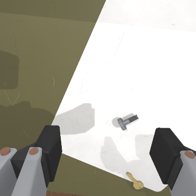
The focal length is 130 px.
**How far are the bolt @ (126,121) and pixel (42,150) from each other? Give it in inches. Number only.**
5.8

**At what distance from the camera does the key @ (135,183) appear? Give it in inches. Number only.**
10.4

**At what distance from the camera does the bolt @ (126,121) appear? Give it in inches. Number only.**
7.9

**Which of these is closer to the viewer: pixel (133,189) or pixel (64,93)?**
pixel (64,93)

**Range to pixel (62,147)? Give it in inches. Number only.**
9.5

**From the camera, how far is pixel (42,150)? Give it in inches. Number only.**
2.8

**Which one is farther, camera-wise: pixel (0,81) or pixel (168,40)?**
pixel (0,81)

**Guess how far pixel (194,76) is from the lens. Give it in inches. Number only.**
7.3

